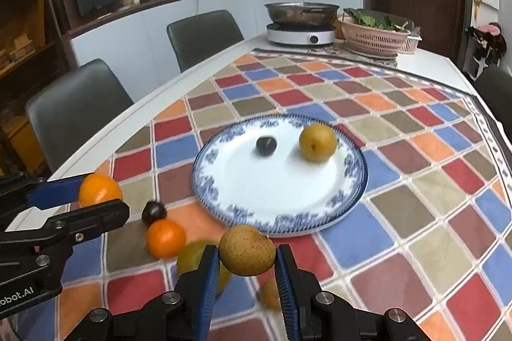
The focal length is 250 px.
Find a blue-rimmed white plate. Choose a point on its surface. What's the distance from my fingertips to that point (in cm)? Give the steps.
Where the fingertips would meet: pixel (248, 253), depth: about 12.9 cm
Blue-rimmed white plate: pixel (284, 194), depth: about 27.6 cm
Ahead = object depth - fingertip depth = 27.6 - 12.9 = 14.7 cm
Right of the fingertips: about 4.1 cm
Down from the fingertips: about -2.7 cm
Total distance = sqrt(ahead^2 + right^2 + down^2) = sqrt(14.7^2 + 4.1^2 + (-2.7)^2) = 15.5 cm
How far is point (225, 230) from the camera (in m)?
0.26
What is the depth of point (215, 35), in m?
0.88
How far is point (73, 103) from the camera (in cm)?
66.7
